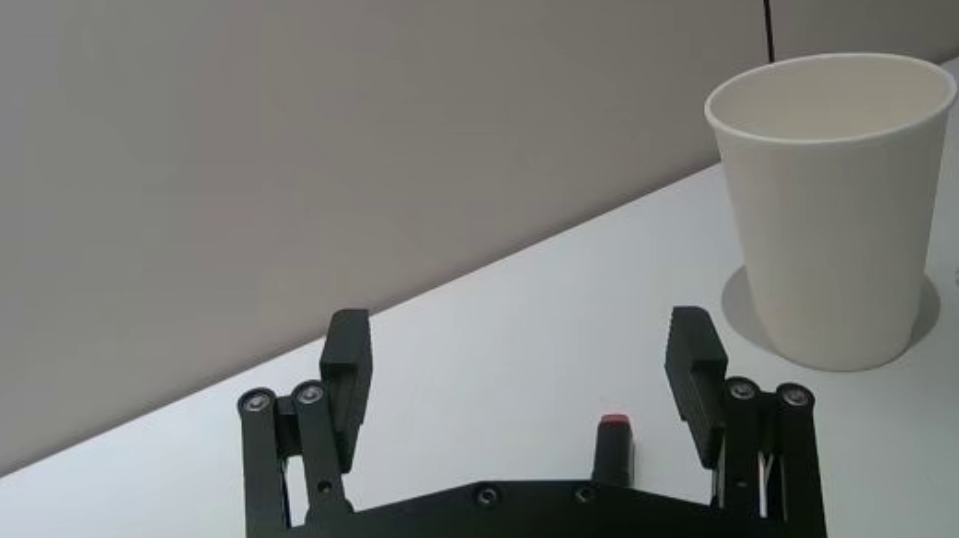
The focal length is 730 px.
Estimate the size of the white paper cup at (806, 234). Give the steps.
Actual size ≈ 13.2 cm
Endpoints: (785, 356), (839, 53)
Size in the image = √((839 − 785)² + (356 − 53)²) = 308 px
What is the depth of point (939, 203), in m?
0.388
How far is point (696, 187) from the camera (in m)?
0.470
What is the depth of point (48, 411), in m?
0.369
